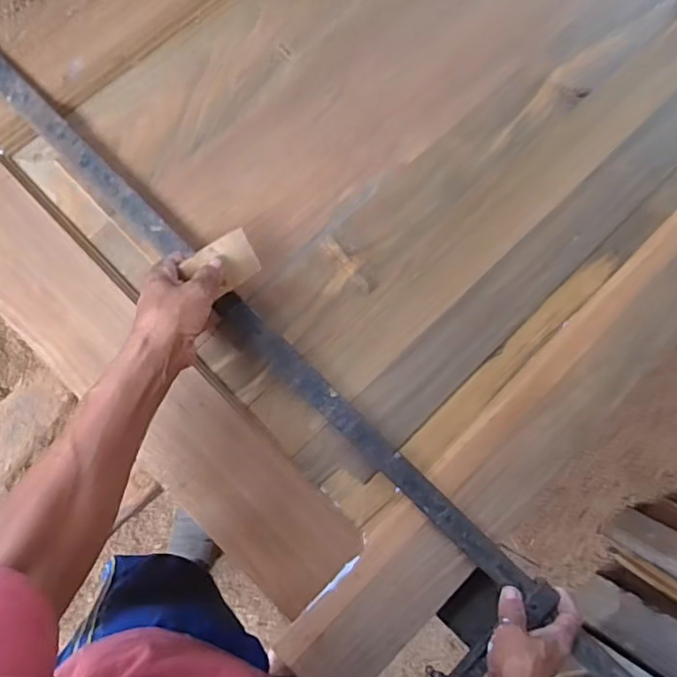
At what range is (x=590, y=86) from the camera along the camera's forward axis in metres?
0.782

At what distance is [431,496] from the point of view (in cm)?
62.2

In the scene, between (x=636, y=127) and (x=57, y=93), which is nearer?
(x=57, y=93)

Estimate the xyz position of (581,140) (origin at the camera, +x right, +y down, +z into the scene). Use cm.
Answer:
(30.3, -24.4, 76.9)

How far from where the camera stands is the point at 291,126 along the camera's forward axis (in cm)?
71.3

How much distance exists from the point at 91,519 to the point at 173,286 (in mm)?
211

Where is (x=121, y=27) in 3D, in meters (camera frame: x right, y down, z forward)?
(-0.249, -0.352, 0.693)

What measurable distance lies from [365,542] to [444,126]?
19.80 inches

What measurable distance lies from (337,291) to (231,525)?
285 mm

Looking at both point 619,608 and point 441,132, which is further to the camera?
point 619,608

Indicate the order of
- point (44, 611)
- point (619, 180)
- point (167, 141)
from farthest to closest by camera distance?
point (619, 180) → point (167, 141) → point (44, 611)

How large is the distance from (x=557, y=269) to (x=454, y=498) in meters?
0.305

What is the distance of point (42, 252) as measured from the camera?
622 millimetres

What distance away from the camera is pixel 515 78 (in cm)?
77.3

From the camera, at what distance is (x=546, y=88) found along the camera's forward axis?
2.546 feet

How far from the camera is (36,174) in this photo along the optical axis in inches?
25.41

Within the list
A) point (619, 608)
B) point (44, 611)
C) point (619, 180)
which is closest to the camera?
point (44, 611)

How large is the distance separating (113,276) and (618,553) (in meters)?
1.367

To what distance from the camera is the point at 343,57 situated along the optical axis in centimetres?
74.3

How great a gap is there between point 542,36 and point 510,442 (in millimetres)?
519

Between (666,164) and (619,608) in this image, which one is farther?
(619,608)

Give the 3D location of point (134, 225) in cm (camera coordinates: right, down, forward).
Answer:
(-21.8, -11.8, 62.6)

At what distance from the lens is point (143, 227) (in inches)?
24.71
